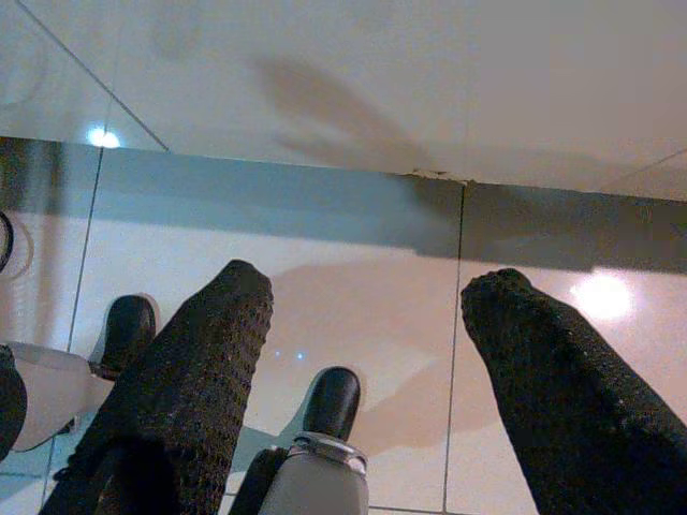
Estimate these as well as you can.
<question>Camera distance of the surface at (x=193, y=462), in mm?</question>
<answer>Maybe 61mm.</answer>
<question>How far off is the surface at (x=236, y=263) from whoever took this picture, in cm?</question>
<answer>Roughly 10.3cm.</answer>
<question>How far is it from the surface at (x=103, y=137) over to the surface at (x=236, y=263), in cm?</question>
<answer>Around 54.9cm.</answer>
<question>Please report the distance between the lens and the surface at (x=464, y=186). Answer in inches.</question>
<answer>Depth: 26.6in.</answer>
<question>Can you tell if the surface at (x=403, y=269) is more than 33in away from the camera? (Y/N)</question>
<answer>N.</answer>
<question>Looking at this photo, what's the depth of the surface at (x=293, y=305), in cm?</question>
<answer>Approximately 65.9cm.</answer>
